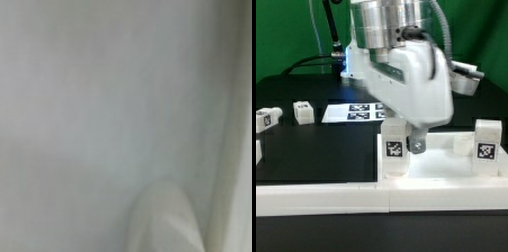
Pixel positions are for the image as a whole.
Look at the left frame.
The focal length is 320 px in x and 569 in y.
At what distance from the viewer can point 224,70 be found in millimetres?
139

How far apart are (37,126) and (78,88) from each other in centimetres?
2.0

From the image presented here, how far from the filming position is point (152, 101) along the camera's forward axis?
142 millimetres

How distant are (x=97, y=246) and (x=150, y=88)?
4.8 cm

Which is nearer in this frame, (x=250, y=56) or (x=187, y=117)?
(x=250, y=56)

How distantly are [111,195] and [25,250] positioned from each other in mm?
42

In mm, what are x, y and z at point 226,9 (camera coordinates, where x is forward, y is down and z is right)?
(136, -28, 43)

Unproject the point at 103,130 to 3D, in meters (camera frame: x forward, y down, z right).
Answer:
(0.145, 0.001, -0.010)

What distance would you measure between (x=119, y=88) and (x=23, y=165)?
4.7cm

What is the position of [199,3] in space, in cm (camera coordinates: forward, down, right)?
(13.6, -2.9, 3.1)

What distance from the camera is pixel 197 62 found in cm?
13.9

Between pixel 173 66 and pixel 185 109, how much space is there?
0.039ft

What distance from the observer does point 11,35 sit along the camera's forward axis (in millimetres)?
142

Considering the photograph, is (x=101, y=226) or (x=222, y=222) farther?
(x=101, y=226)

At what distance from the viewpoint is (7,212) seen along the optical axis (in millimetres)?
151

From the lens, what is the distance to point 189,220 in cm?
12.6

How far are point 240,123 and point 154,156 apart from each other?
0.04 meters

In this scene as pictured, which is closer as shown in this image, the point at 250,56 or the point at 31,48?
the point at 250,56

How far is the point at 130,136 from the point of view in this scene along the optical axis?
0.14 meters

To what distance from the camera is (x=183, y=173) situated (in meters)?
0.14

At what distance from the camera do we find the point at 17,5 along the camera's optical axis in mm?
141
